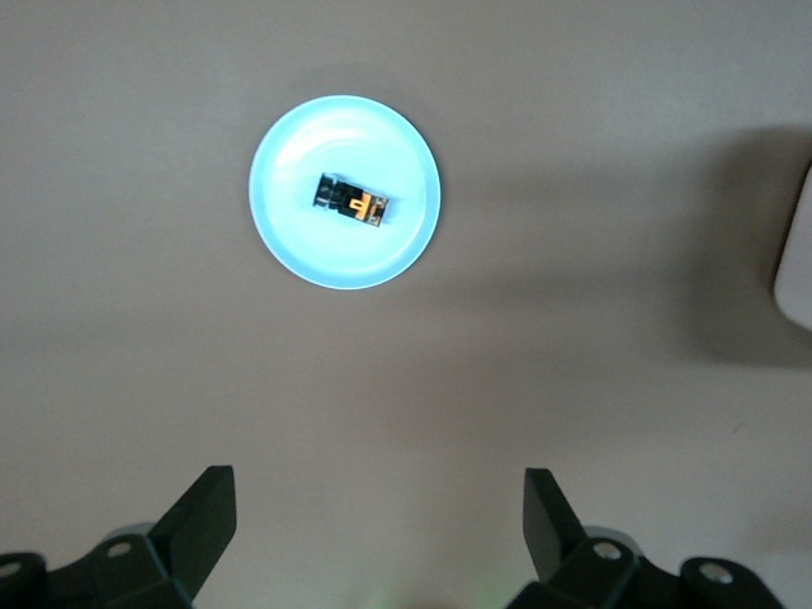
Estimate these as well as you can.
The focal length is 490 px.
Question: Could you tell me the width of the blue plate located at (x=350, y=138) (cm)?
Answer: 18.6cm

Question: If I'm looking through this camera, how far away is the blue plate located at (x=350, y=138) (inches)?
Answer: 18.7in

